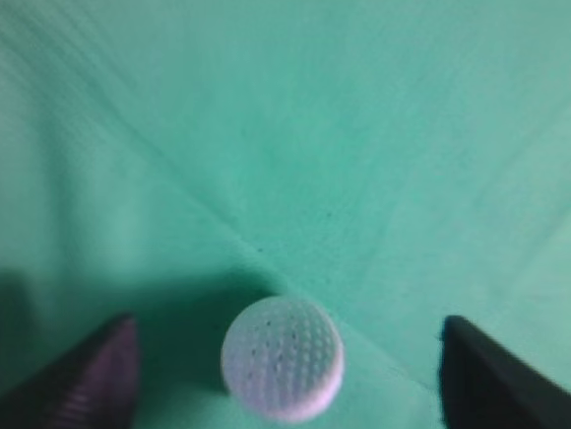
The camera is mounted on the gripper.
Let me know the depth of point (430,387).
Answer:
Approx. 0.104m
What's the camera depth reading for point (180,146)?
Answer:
Approx. 0.189m
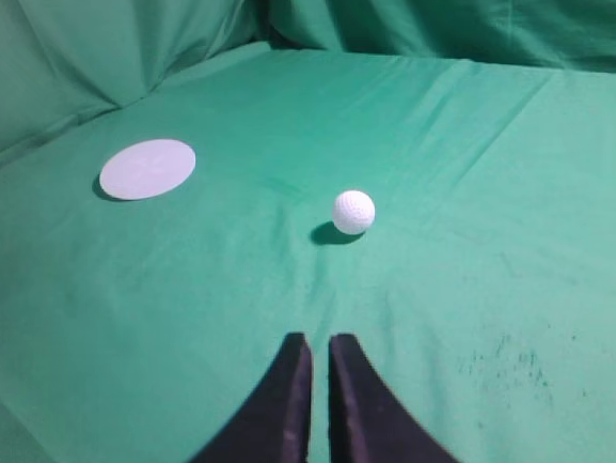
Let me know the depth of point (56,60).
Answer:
Approx. 0.797m
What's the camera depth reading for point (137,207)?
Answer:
Approx. 0.624m
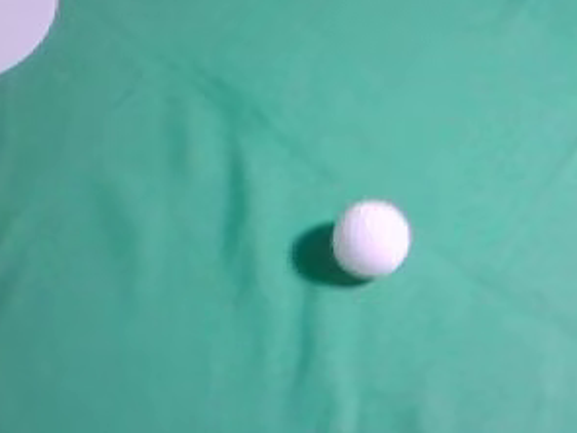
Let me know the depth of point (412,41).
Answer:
Approx. 0.596m
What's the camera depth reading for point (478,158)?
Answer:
Approx. 0.551m
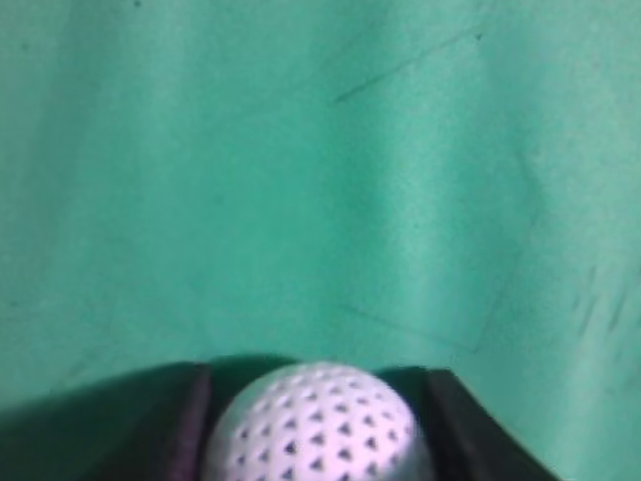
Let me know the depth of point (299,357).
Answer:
Approx. 0.126m
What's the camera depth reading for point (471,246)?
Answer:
Approx. 0.128m
